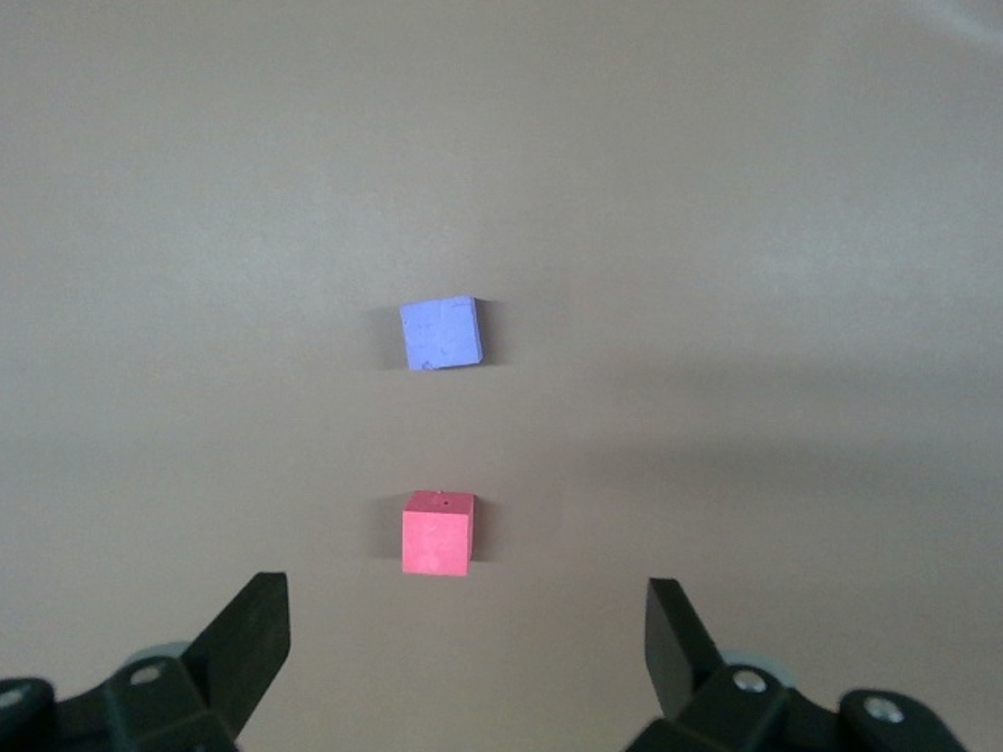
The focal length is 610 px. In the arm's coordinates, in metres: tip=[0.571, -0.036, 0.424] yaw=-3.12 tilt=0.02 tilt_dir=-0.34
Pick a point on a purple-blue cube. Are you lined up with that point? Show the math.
Purple-blue cube: at (441, 328)
Where the gripper would land: (506, 411)
Offset right in the image ≈ -0.053 m
Offset up in the image ≈ 0.081 m
Image right, in the arm's axes = (cos(yaw), sin(yaw)) = (cos(-3.12), sin(-3.12)) = (-1.000, -0.022)
Image up, in the arm's axes = (-sin(yaw), cos(yaw)) = (0.022, -1.000)
Move = offset right * image right + offset up * image up = -0.053 * (-1.000, -0.022) + 0.081 * (0.022, -1.000) = (0.055, -0.080) m
Goal = tip + move = (0.571, -0.036) + (0.055, -0.080) = (0.626, -0.116) m
Length of the move = sqrt(0.055^2 + (-0.080)^2) = 0.097 m
Lined up (within 0.02 m)? 0.097 >= 0.02, so no
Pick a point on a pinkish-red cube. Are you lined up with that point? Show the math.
Pinkish-red cube: at (436, 516)
Where the gripper would land: (506, 411)
Offset right in the image ≈ -0.063 m
Offset up in the image ≈ -0.087 m
Image right, in the arm's axes = (cos(yaw), sin(yaw)) = (cos(-3.12), sin(-3.12)) = (-1.000, -0.022)
Image up, in the arm's axes = (-sin(yaw), cos(yaw)) = (0.022, -1.000)
Move = offset right * image right + offset up * image up = -0.063 * (-1.000, -0.022) + (-0.087) * (0.022, -1.000) = (0.061, 0.088) m
Goal = tip + move = (0.571, -0.036) + (0.061, 0.088) = (0.632, 0.052) m
Length of the move = sqrt(0.061^2 + 0.088^2) = 0.107 m
Lined up (within 0.02 m)? 0.107 >= 0.02, so no
